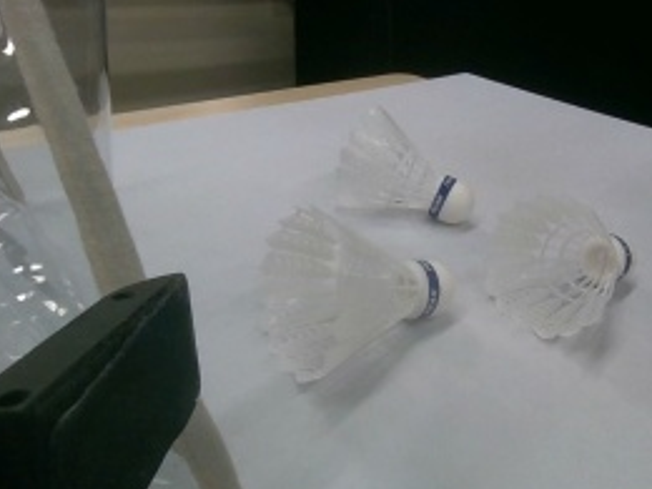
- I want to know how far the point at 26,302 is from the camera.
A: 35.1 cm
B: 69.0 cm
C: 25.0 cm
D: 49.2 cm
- C
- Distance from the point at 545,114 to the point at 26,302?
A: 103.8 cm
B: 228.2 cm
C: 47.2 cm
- C
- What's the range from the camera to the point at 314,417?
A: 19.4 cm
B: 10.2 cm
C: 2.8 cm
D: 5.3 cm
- A
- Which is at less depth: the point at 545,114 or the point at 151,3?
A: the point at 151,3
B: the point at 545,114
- B
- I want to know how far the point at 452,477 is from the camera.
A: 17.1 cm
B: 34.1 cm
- A
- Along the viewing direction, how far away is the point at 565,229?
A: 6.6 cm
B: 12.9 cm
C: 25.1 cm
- C
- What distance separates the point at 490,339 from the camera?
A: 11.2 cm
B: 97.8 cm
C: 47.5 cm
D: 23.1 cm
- D
